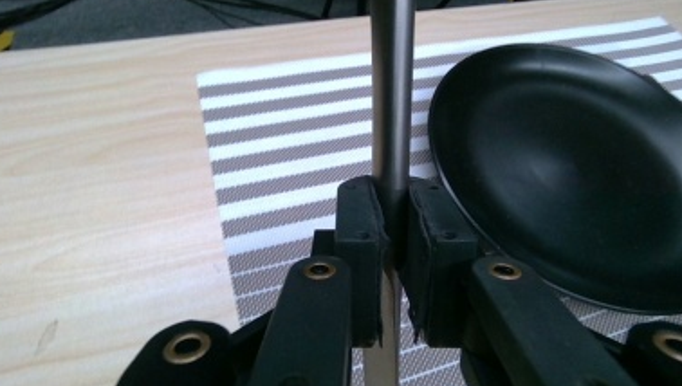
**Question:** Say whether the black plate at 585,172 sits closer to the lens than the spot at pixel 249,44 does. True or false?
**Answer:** true

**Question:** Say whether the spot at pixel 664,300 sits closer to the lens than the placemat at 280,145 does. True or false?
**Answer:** true

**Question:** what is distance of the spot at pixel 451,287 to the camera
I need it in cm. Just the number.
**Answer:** 8.0

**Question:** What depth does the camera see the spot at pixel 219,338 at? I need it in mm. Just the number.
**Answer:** 61

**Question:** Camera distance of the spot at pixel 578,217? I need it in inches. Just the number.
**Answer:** 9.6

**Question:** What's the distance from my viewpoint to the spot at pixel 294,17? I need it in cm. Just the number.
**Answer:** 133.8

